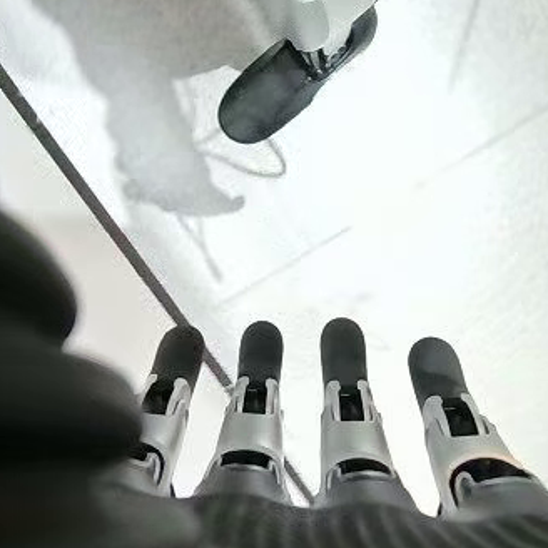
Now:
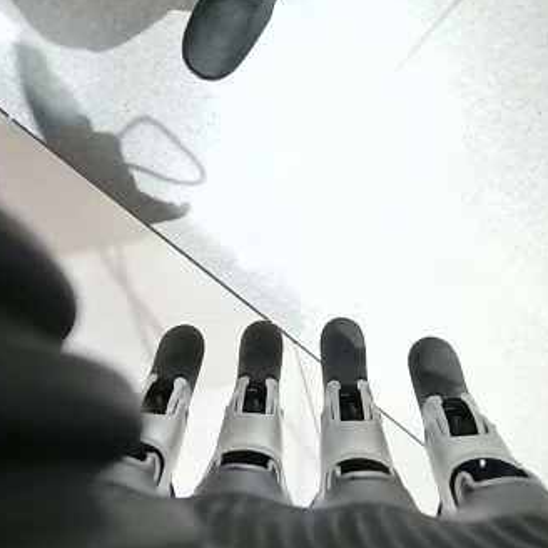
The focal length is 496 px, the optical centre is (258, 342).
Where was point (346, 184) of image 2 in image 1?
[342, 276]
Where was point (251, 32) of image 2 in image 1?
[290, 110]
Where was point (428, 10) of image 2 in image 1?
[463, 139]
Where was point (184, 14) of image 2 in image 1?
[231, 73]
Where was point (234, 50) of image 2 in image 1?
[271, 122]
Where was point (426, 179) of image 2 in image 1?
[421, 294]
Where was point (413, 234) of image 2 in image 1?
[395, 342]
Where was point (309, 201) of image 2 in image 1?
[303, 281]
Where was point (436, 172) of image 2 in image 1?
[432, 291]
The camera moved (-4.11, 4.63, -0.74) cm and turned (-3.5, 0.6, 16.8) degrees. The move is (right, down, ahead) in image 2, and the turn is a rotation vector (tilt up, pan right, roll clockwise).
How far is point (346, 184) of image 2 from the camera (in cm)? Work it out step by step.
In image 1: (342, 276)
Lens distortion: small
Corrected for the turn = (342, 276) rotated by (3.5, -0.6, -16.8) degrees = (310, 224)
Parallax in y = 224 - 184 = 40 px
Pixels from centre = 224 - 342 = -118 px
Depth = (focal length * move down - pixels from centre * move ahead) / parallax = (496 * 4.63 - (-118) * (-0.74)) / 40 = (2296.48 - 87.32) / 40 = 2209.16 / 40 = 55.2 cm
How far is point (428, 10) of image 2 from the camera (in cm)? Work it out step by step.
In image 1: (463, 139)
Lens distortion: small
Corrected for the turn = (463, 139) rotated by (3.5, -0.6, -16.8) degrees = (390, 52)
Parallax in y = 52 - 10 = 42 px
Pixels from centre = 52 - 342 = -290 px
Depth = (focal length * move down - pixels from centre * move ahead) / parallax = (496 * 4.63 - (-290) * (-0.74)) / 42 = (2296.48 - 214.6) / 42 = 2081.88 / 42 = 49.6 cm
